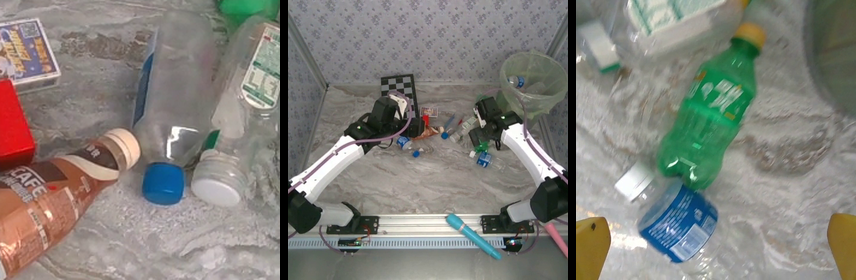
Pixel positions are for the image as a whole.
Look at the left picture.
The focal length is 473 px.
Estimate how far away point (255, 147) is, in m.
0.369
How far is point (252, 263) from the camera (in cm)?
37.4
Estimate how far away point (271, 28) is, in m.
0.395
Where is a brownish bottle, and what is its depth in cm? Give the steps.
Location: (25, 220)
Opposite edges: (14, 168), (62, 239)
Apparent size = sqrt((62 - 14)^2 + (239 - 168)^2) = 86 px
Physical size ≈ 5.6 cm
Distance = focal length * physical size / apparent size = 473 * 5.6 / 86 = 30.8 cm
